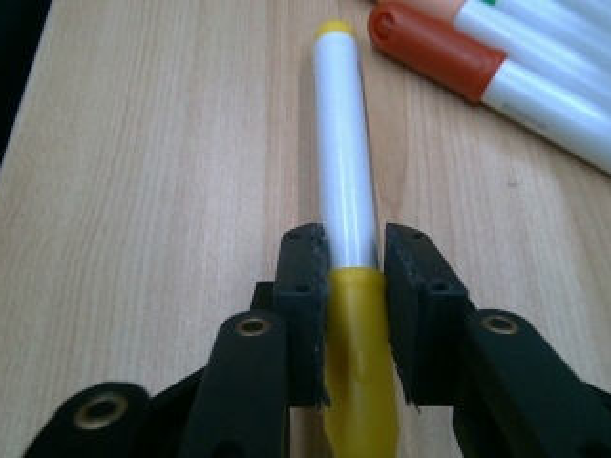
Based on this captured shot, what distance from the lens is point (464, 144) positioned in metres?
0.133

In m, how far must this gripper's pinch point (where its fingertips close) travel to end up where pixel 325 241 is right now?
0.018

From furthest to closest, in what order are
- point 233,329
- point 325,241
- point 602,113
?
point 602,113 → point 325,241 → point 233,329

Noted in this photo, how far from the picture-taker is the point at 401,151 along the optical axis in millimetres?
132

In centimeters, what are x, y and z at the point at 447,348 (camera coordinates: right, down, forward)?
(2.5, 2.1, 7.2)

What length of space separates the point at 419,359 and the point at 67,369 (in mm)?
90

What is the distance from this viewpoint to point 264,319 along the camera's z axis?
6.9 cm

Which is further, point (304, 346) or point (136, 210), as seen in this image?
point (136, 210)

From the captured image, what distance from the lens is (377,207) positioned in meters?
0.113

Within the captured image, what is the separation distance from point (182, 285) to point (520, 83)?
11.7cm

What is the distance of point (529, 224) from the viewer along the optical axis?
4.79 inches

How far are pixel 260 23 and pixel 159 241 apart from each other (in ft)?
0.299

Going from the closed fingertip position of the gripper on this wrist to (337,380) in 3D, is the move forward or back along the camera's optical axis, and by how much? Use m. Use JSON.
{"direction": "back", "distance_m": 0.029}

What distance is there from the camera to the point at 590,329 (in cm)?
10.9

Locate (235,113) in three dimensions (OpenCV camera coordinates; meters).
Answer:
(-0.023, -0.039, 0.139)

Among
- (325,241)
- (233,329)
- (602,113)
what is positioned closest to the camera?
(233,329)

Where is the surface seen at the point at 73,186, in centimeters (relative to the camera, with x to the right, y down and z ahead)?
(-7.1, -1.3, 13.0)

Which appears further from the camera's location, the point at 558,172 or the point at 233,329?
the point at 558,172

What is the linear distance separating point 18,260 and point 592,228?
0.168 meters

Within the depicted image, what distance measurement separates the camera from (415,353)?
0.073m

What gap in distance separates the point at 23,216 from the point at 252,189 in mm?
69

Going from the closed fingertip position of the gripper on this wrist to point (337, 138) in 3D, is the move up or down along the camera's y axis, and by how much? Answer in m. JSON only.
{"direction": "up", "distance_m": 0.030}

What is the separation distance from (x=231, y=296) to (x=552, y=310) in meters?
0.088

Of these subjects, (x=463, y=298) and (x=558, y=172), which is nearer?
(x=463, y=298)

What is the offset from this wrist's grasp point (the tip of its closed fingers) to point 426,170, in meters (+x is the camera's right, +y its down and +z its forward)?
(0.026, -0.025, 0.018)

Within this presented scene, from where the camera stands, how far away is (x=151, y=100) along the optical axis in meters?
0.142

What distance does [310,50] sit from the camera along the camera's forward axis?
15.0 centimetres
